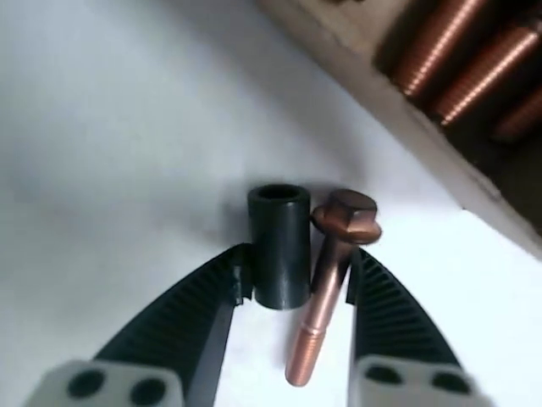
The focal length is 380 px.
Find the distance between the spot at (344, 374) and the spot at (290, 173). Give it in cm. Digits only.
8.0

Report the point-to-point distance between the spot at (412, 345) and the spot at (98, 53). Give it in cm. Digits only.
10.7

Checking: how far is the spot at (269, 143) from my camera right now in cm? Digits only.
11.1

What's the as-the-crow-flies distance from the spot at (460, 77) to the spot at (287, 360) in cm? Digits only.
10.7

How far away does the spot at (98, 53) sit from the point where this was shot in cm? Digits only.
10.3

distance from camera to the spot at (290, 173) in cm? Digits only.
11.5

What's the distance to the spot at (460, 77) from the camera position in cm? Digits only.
9.9

